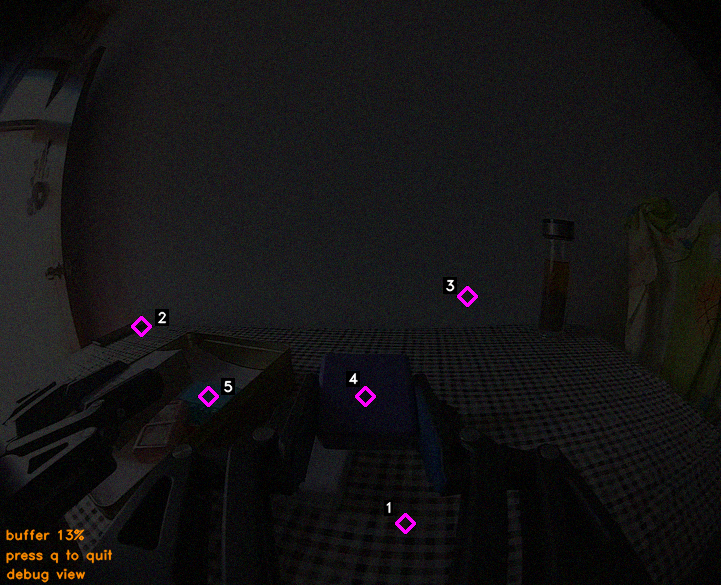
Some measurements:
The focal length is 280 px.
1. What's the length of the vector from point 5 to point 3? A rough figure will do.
18 inches.
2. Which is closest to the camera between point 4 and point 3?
Point 4.
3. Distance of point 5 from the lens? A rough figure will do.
9 inches.
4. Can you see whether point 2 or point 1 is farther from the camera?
Point 2.
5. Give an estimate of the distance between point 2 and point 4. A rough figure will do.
29 inches.
